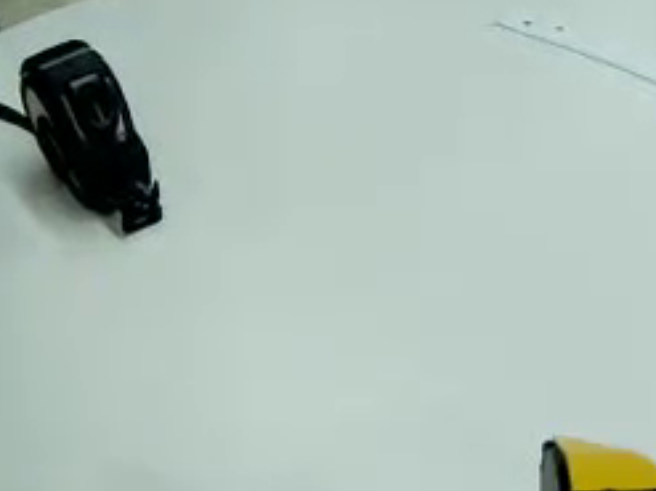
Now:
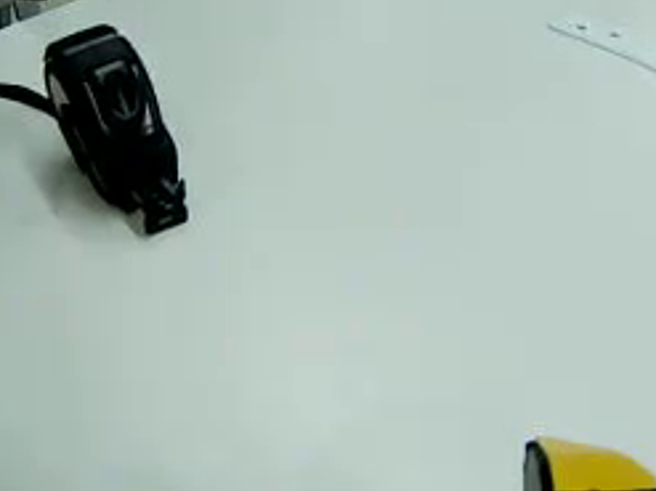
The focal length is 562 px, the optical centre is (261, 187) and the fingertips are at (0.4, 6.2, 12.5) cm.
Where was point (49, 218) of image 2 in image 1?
[29, 226]
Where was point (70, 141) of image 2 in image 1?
[47, 152]
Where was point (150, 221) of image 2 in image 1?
[127, 221]
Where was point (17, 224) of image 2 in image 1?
out of view
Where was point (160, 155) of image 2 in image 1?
[134, 160]
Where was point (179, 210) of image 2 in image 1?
[154, 210]
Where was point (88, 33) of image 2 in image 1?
[61, 48]
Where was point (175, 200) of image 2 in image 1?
[150, 200]
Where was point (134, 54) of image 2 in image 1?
[106, 67]
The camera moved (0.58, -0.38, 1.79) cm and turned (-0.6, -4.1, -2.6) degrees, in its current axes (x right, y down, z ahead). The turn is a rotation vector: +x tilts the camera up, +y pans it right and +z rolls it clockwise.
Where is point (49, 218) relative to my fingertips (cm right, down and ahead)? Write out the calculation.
Match in image 1: (29, 226)
Lens distortion: too large to triangulate
Depth by eye ≈ 29.1 cm
Right of the camera ≈ -11.6 cm
Down from the camera ≈ 1.7 cm
Offset = (right, down, depth) - fingertips = (-11.6, 1.7, 29.1) - (0.4, 6.2, 12.5) = (-12.0, -4.5, 16.6) cm
Between the fingers? no
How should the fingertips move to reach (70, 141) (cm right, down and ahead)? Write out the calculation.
Match in image 1: (47, 152)
Lens distortion: too large to triangulate
Depth by eye ≈ 30.8 cm
Right of the camera ≈ -10.9 cm
Down from the camera ≈ -2.6 cm
Offset = (right, down, depth) - fingertips = (-10.9, -2.6, 30.8) - (0.4, 6.2, 12.5) = (-11.3, -8.8, 18.3) cm
Between the fingers? no
